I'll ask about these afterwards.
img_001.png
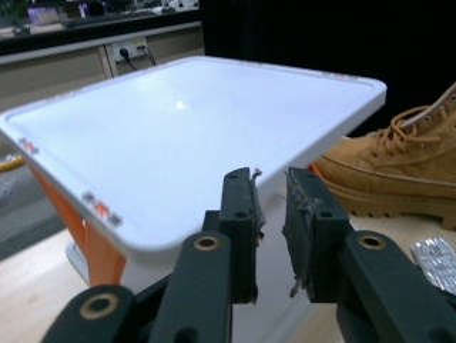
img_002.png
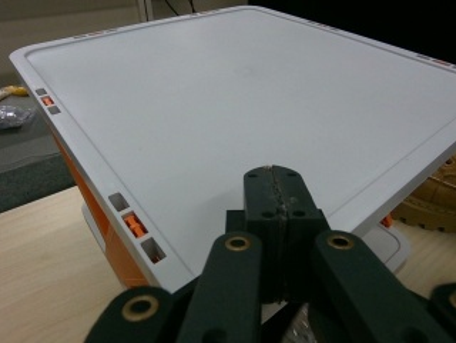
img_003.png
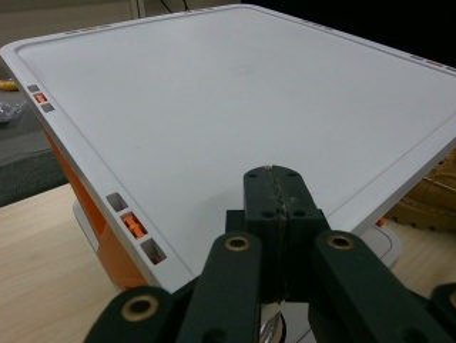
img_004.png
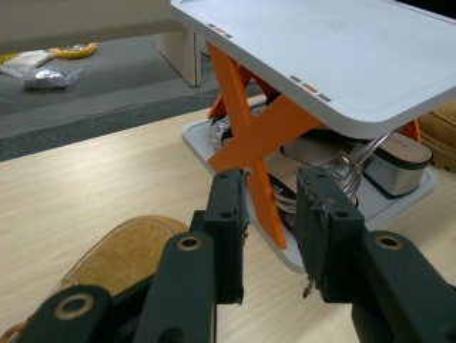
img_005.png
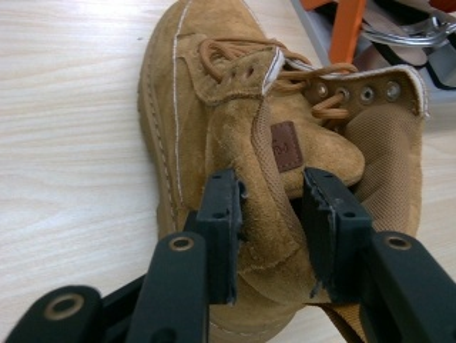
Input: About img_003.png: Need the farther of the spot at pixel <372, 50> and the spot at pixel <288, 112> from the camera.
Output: The spot at pixel <372, 50>.
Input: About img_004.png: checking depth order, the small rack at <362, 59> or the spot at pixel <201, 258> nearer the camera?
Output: The spot at pixel <201, 258>.
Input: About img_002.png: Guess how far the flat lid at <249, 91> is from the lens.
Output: 0.182 m.
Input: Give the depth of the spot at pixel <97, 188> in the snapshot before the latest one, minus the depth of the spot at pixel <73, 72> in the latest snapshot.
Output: 0.100 m.
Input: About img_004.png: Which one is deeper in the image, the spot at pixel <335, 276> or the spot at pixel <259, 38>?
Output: The spot at pixel <259, 38>.
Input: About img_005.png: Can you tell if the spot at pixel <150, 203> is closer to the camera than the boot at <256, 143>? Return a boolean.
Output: False
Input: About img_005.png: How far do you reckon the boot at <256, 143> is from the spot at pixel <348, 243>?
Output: 0.054 m.
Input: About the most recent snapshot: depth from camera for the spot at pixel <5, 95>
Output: 0.236 m.
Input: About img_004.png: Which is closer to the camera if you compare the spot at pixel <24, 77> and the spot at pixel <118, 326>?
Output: The spot at pixel <118, 326>.
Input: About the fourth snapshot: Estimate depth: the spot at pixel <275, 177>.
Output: 0.298 m.
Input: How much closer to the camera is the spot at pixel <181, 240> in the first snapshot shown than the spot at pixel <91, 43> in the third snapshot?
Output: 0.107 m.
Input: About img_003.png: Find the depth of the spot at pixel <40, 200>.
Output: 0.348 m.
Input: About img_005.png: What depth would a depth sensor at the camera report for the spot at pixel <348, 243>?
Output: 0.074 m.
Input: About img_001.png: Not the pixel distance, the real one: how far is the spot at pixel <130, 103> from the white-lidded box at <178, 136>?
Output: 0.089 m.
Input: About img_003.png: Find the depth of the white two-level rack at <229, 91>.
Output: 0.180 m.
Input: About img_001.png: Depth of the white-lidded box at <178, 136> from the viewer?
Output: 0.209 m.
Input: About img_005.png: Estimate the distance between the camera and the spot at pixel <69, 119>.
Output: 0.242 m.
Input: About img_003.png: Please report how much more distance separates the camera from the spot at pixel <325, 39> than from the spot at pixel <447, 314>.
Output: 0.196 m.
